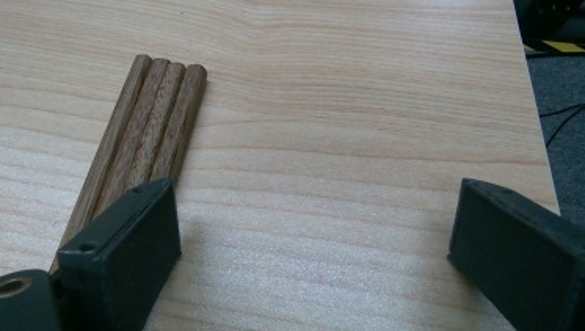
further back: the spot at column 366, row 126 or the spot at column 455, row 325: the spot at column 366, row 126
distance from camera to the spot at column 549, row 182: 4 inches
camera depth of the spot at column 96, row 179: 4 inches
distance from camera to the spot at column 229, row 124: 5 inches
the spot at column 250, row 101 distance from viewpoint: 5 inches
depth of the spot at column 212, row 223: 4 inches
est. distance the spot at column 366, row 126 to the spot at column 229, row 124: 2 inches
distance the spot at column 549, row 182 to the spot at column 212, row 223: 4 inches
